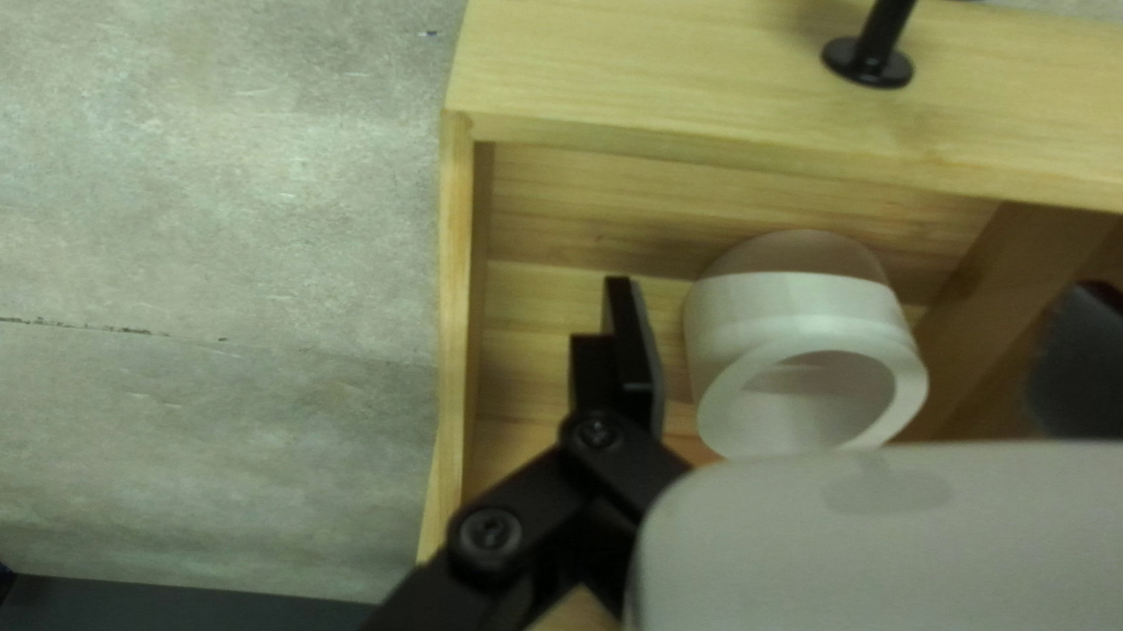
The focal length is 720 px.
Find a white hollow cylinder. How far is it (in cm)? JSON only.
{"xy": [808, 374], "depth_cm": 22.9}
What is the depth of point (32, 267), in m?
0.255
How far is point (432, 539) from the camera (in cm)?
22.5
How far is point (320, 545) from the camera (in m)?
0.435
